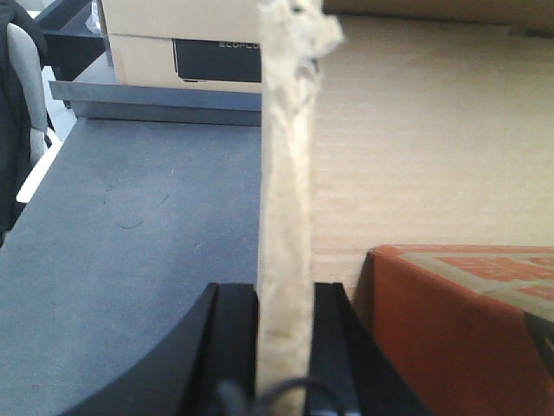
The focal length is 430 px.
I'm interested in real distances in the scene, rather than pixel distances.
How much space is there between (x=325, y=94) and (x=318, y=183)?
0.052 metres

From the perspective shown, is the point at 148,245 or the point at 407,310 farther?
the point at 148,245

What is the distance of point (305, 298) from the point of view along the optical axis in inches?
3.02

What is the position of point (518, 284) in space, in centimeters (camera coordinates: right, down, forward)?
(8.9, 3.4, 15.2)

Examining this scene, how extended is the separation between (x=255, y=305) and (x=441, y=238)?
201 millimetres

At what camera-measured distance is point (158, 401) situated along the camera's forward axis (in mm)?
64

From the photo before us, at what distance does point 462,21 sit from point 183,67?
66.7 centimetres

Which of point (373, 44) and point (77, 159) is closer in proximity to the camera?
point (373, 44)

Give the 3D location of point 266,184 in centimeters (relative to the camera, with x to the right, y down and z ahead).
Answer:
(0.0, -0.1, 7.9)

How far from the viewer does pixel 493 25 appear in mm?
266

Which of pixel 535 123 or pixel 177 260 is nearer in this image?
pixel 535 123

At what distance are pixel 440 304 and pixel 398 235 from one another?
0.312 ft

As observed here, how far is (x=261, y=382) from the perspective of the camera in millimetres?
75

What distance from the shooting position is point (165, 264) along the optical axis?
2.015 ft

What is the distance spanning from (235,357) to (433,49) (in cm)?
23.8

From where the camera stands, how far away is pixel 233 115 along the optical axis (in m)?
0.891

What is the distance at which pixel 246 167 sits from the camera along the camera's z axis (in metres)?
0.810

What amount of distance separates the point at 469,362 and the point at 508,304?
3.4cm

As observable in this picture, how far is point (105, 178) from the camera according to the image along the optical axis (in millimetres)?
743

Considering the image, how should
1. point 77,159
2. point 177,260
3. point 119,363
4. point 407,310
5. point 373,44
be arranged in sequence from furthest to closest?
point 77,159, point 177,260, point 119,363, point 373,44, point 407,310

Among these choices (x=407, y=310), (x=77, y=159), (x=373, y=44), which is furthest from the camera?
(x=77, y=159)

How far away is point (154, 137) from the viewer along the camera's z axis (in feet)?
2.780

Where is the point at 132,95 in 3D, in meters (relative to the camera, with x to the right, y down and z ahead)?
(-0.269, -0.183, 0.855)
